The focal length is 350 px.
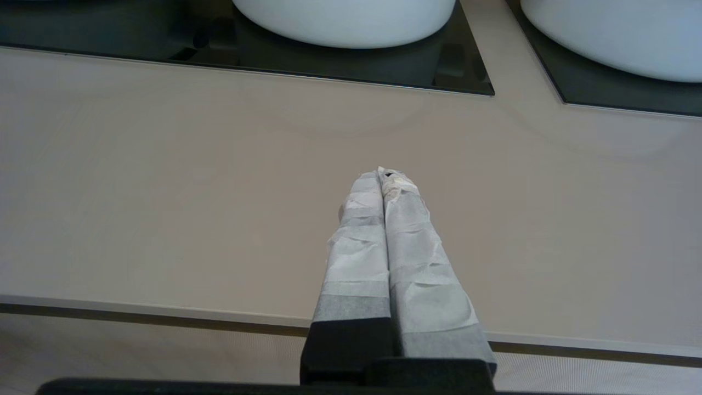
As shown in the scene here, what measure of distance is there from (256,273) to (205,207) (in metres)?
0.080

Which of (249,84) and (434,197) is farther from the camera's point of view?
(249,84)

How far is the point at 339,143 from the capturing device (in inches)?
14.00

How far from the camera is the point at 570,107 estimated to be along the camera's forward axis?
1.370 ft

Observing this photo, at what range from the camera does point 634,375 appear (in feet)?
0.840

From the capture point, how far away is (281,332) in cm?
24.5

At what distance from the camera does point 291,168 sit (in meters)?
0.331

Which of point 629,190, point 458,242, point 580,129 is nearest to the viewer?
point 458,242

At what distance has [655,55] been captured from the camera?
1.428 ft

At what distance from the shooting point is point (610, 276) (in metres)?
0.277

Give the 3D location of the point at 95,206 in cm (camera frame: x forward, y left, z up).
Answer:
(29.1, 21.5, -0.6)

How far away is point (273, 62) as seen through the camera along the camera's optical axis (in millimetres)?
441

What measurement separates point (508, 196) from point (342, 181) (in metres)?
0.153

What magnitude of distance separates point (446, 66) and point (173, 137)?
0.338 m

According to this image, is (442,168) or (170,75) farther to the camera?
(170,75)

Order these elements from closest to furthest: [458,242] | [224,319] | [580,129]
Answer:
1. [224,319]
2. [458,242]
3. [580,129]

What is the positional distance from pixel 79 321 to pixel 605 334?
370 mm

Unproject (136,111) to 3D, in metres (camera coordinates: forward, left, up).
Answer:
(0.370, 0.229, 0.093)

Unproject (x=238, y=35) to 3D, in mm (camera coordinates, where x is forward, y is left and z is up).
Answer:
(477, 155, 221)

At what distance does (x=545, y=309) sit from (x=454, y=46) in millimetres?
376

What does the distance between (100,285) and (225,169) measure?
132 millimetres

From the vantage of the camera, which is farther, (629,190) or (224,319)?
(629,190)

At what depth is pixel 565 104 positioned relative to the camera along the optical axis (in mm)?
420
